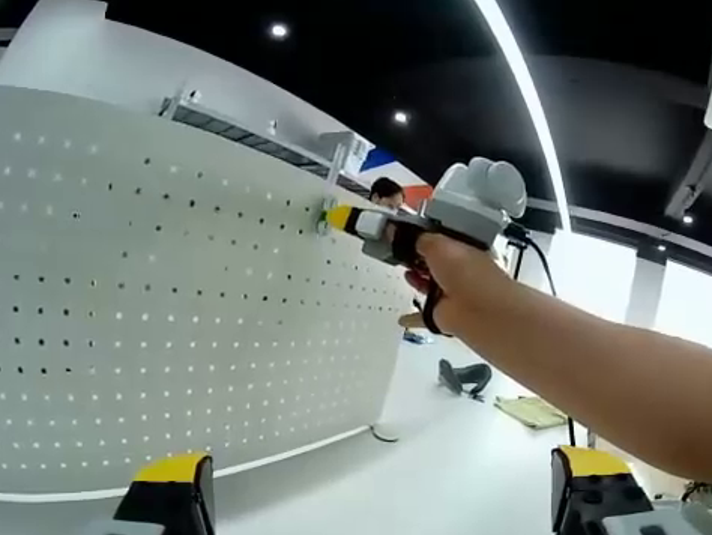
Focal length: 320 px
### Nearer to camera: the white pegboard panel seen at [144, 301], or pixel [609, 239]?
The white pegboard panel seen at [144, 301].

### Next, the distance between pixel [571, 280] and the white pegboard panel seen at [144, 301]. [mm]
5810 millimetres.

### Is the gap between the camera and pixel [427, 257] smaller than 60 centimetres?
Yes.

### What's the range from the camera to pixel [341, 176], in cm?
298.6 centimetres.

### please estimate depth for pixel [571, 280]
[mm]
4563 millimetres.

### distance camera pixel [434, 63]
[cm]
238.6 centimetres.

